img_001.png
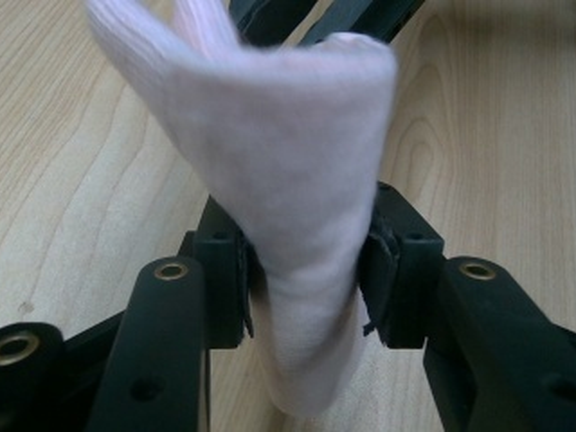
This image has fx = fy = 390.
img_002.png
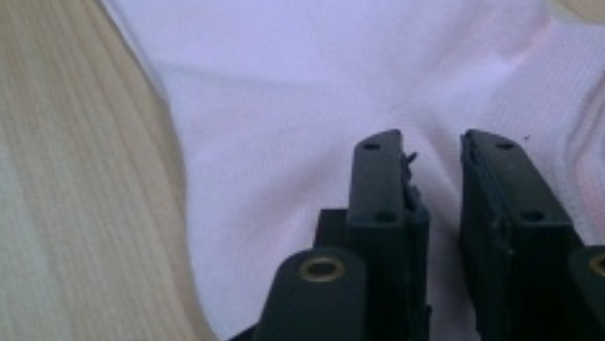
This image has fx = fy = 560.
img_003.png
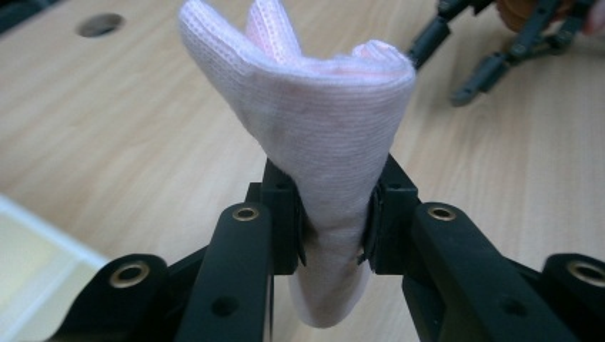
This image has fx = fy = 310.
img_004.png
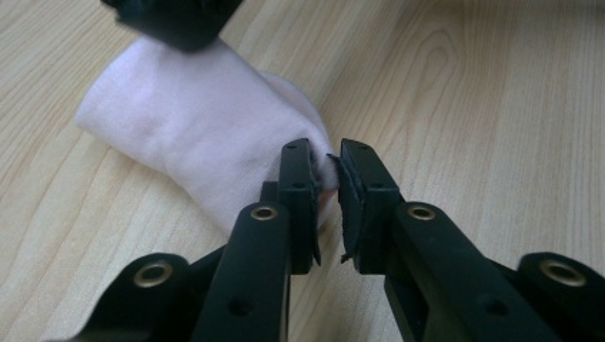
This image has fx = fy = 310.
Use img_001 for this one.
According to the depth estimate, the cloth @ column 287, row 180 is 6.8 cm from the camera.
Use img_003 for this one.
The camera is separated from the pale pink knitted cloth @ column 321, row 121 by 6.7 cm.
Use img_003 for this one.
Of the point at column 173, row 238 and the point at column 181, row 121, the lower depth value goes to the point at column 173, row 238.
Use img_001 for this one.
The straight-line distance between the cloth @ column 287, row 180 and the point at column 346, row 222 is 1.7 cm.
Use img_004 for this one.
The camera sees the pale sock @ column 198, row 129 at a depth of 10.1 cm.
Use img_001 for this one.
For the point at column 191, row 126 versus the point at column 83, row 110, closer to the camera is the point at column 191, row 126.
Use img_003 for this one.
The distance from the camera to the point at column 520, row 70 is 27.5 cm.
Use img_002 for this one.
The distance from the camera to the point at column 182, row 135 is 11.7 cm.
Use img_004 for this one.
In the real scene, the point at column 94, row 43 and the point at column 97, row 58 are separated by 1.2 cm, point to point.
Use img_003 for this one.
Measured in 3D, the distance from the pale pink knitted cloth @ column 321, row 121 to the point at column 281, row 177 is 2.4 cm.
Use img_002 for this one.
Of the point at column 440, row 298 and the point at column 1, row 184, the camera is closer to the point at column 440, row 298.
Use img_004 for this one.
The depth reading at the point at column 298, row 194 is 6.9 cm.
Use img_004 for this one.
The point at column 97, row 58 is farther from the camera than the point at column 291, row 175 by 8.1 cm.
